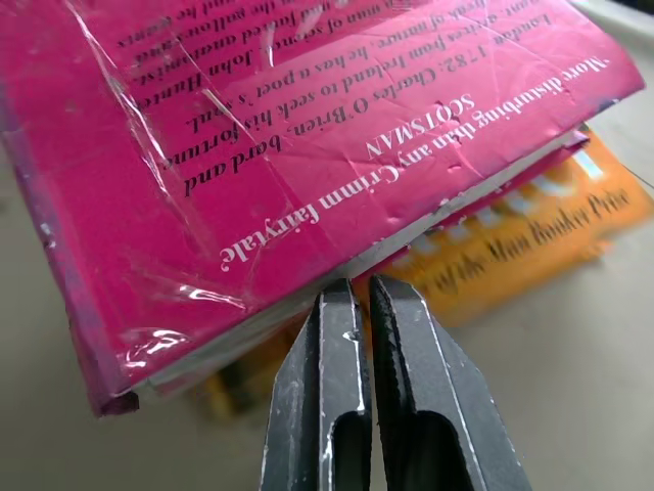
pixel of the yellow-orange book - (530, 235)
